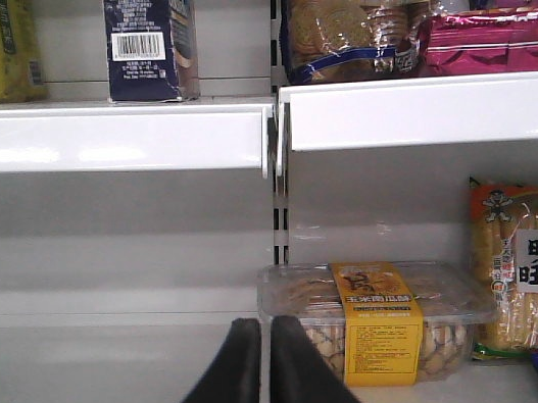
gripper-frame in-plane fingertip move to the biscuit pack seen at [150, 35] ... 6 centimeters left / 7 centimeters up
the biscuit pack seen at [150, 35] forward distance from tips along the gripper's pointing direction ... 22 centimeters
